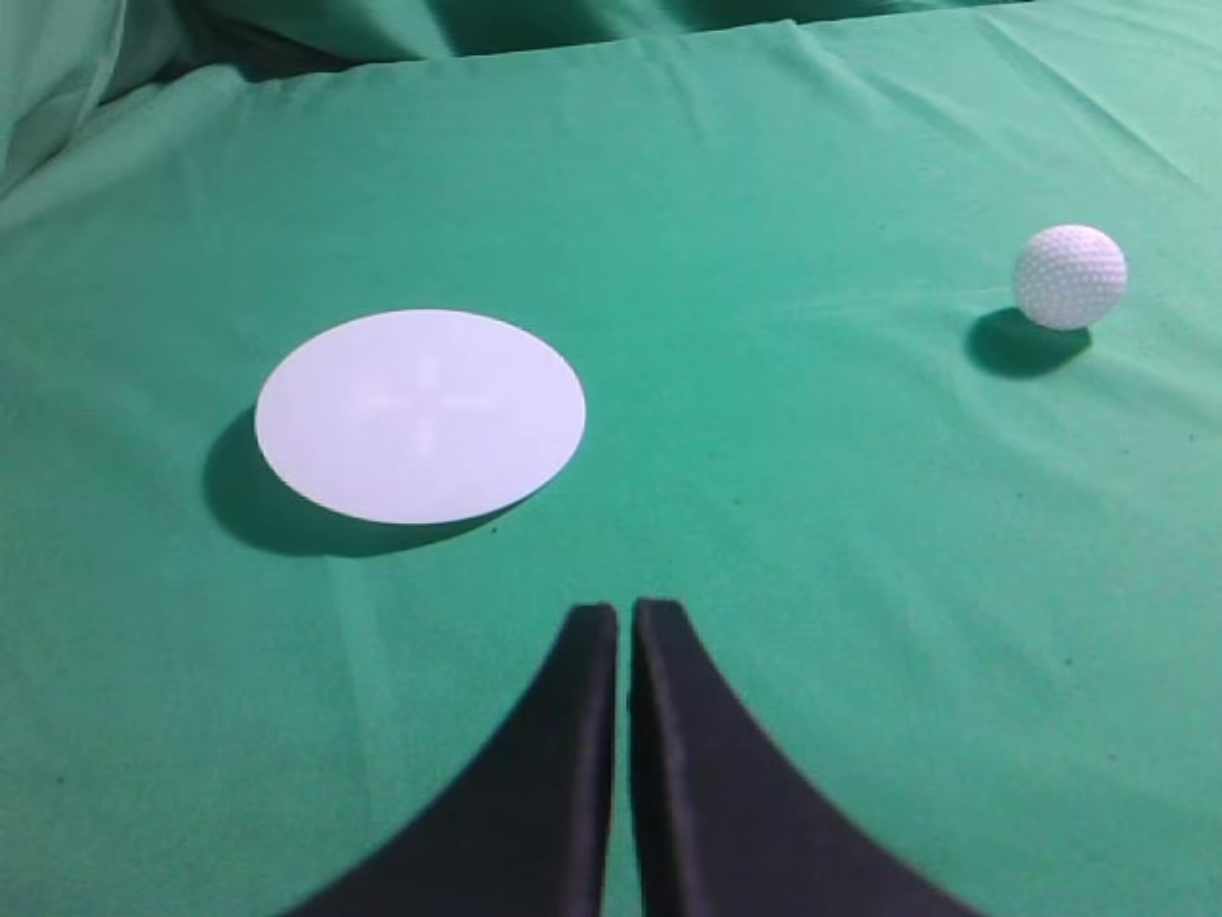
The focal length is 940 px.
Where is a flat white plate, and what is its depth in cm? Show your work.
Position in the image: (421, 415)
Edges: (254, 417), (585, 417)
Span in pixels = 585 - 254 = 331 px
Actual span ≈ 11.8 cm
Distance = focal length · actual span / span in pixels = 940 · 11.8 / 331 = 33.5 cm
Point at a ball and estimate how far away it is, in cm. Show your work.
Position in the image: (1070, 276)
Edges: (1071, 224), (1071, 329)
Span in pixels = 329 - 224 = 105 px
Actual span ≈ 3.9 cm
Distance = focal length · actual span / span in pixels = 940 · 3.9 / 105 = 34.9 cm
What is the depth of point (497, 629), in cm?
27.7
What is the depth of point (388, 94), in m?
0.62
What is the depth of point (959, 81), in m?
0.57
